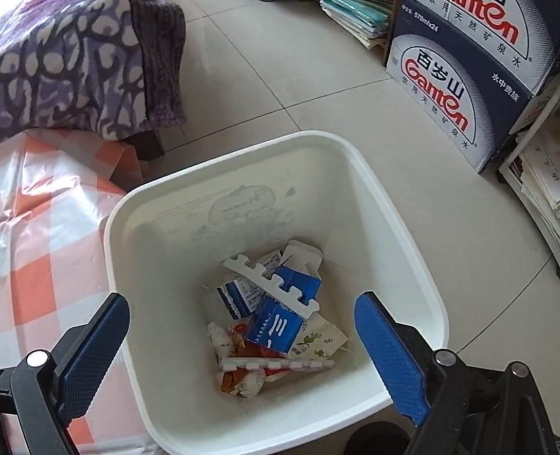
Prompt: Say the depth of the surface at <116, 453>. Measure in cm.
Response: 14.4 cm or so.

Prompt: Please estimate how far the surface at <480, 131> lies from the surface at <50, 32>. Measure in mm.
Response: ~767 mm

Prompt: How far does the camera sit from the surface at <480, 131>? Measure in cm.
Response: 49.3 cm or so.

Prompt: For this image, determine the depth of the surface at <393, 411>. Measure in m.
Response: The camera is 0.379 m from the surface at <393, 411>.

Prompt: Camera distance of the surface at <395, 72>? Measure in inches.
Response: It's roughly 25.7 in from the lens.

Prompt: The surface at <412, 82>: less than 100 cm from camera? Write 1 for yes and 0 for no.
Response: 1

